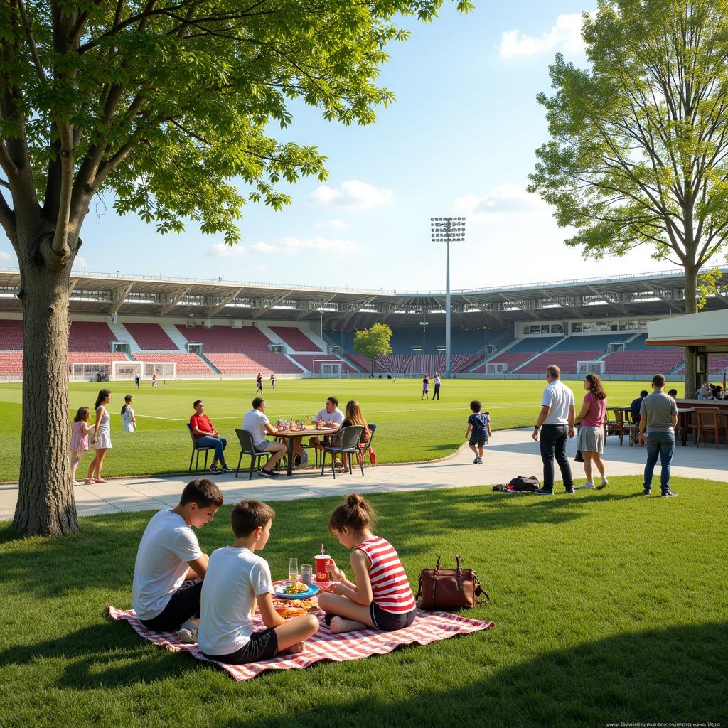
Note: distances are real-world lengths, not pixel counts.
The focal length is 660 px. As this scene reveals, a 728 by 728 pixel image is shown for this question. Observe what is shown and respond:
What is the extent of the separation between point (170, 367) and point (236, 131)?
6518cm

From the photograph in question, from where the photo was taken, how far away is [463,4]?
7.35 metres

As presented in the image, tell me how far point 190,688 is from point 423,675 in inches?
54.5

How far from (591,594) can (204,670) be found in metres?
3.16

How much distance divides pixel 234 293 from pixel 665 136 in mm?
63570

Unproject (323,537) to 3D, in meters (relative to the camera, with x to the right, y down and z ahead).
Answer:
(-0.44, 1.92, 7.28)

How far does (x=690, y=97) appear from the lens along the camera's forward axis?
62.4 ft

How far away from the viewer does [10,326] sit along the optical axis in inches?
2665

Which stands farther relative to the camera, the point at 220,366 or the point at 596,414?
the point at 220,366

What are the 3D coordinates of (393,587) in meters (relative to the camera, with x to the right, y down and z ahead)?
(0.20, 1.55, 4.56)

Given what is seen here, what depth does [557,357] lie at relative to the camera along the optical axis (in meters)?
79.3

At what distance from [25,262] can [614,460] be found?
11801mm

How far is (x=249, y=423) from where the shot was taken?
477 inches

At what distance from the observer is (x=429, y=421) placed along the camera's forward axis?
22.8 meters

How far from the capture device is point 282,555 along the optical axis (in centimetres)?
655

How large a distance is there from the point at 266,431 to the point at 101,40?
7436 mm

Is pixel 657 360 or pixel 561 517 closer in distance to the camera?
pixel 561 517

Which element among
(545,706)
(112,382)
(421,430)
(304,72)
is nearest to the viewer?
(545,706)

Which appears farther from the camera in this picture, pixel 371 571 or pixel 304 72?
pixel 304 72

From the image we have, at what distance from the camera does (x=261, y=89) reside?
7070mm

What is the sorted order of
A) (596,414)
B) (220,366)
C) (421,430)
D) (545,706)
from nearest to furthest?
(545,706) → (596,414) → (421,430) → (220,366)

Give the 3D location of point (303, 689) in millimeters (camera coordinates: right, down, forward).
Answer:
(-351, 1898, 3848)

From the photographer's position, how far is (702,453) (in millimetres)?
15422
